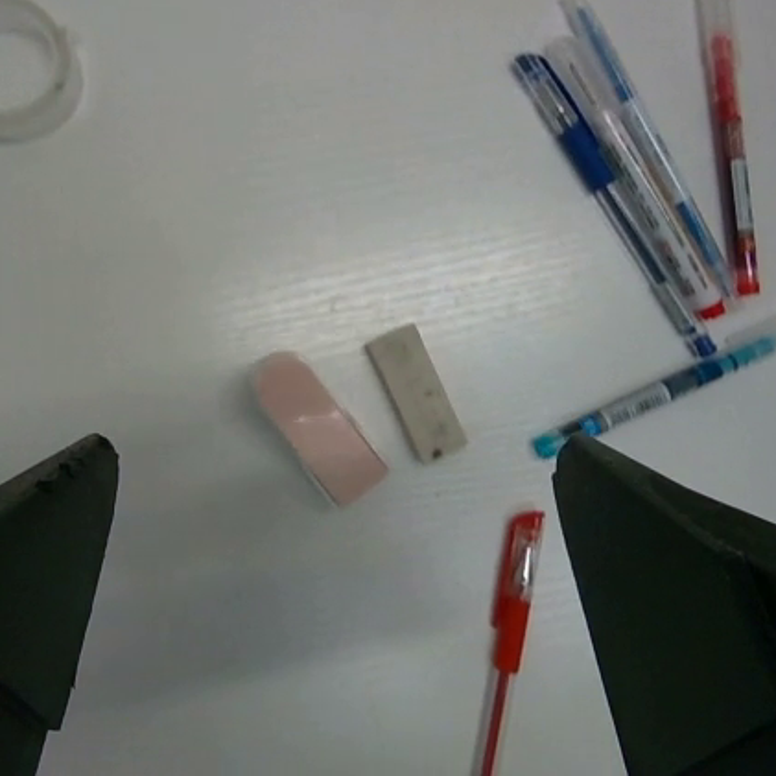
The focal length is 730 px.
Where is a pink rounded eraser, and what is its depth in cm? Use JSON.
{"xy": [319, 426], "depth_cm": 25.9}
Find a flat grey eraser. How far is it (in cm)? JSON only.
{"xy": [415, 391], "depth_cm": 28.5}
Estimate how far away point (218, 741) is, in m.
0.285
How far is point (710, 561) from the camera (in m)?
0.086
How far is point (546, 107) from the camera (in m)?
0.303
